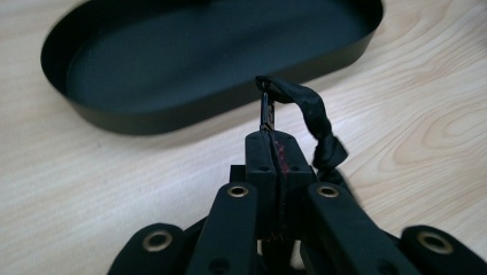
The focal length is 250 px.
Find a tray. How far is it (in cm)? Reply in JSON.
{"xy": [144, 117], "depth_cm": 16.3}
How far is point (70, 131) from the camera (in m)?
0.18
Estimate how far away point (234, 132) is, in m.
0.19
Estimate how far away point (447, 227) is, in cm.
15.5
